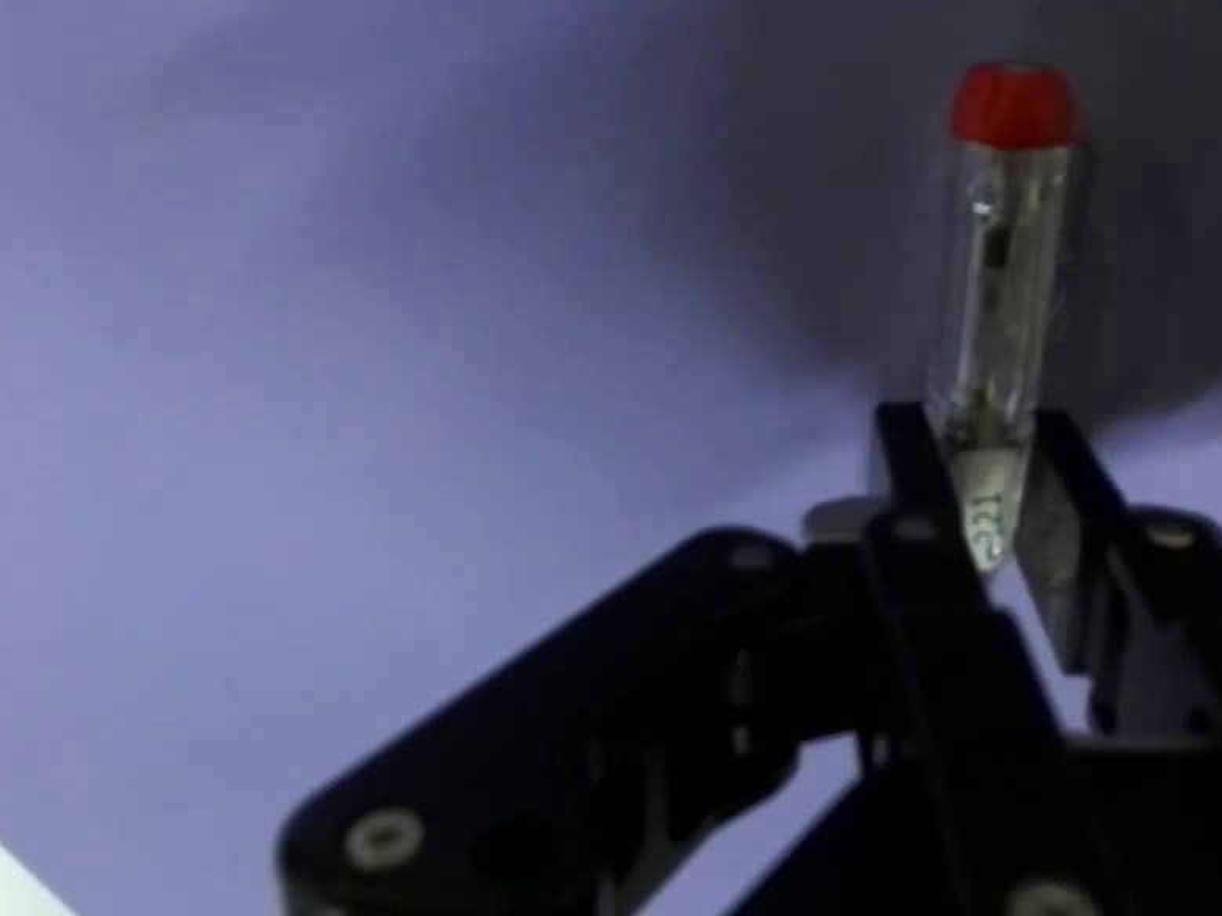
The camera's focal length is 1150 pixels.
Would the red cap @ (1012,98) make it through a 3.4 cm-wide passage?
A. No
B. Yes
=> B. Yes
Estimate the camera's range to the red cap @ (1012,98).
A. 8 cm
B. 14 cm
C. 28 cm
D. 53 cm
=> B. 14 cm
